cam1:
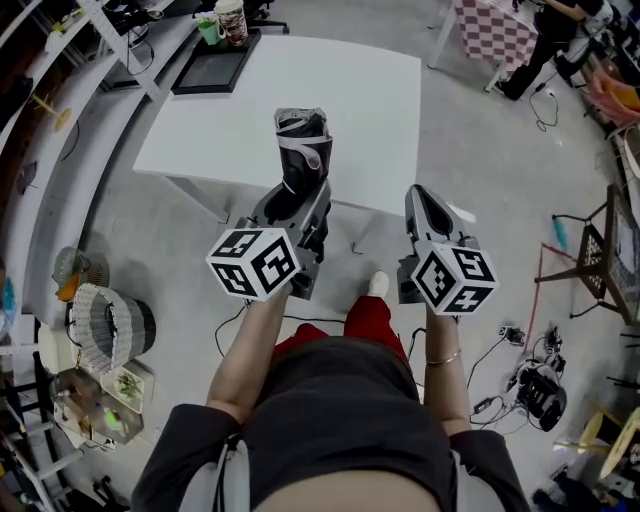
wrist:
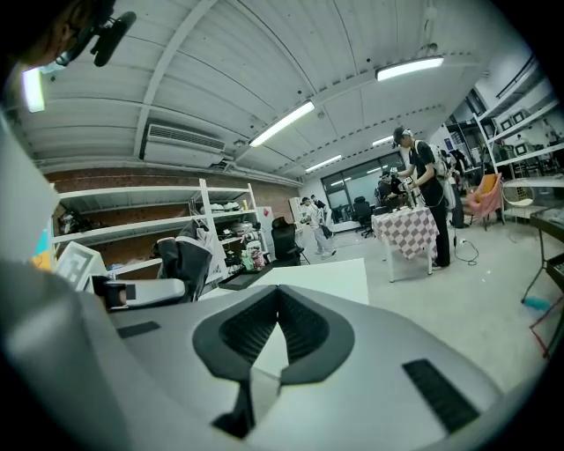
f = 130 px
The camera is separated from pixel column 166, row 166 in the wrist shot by 177 cm.
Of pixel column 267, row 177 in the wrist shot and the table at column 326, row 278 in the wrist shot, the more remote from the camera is pixel column 267, row 177 in the wrist shot.
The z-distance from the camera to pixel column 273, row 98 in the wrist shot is 160 cm.
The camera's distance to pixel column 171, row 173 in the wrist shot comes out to 194 cm.
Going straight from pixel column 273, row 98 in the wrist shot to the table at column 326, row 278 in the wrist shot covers 242 cm.
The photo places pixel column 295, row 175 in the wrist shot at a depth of 513 cm.
